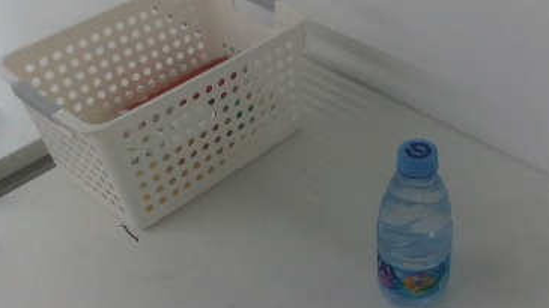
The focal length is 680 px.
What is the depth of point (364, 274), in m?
0.662
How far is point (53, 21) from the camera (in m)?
0.996
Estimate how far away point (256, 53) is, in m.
0.665
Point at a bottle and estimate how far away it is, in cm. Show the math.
Location: (412, 229)
Edge pixels: (376, 224), (451, 224)
Size in the image = 451 - 376 = 75 px
True size: about 6.0 cm
Distance from the camera = focal length * true size / size in the image = 680 * 6.0 / 75 = 54.4 cm
